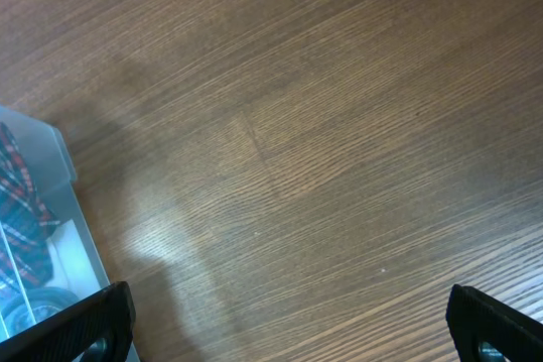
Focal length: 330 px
Say whether the plaid cloth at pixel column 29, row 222 is less than 100 mm from the pincer tips.
no
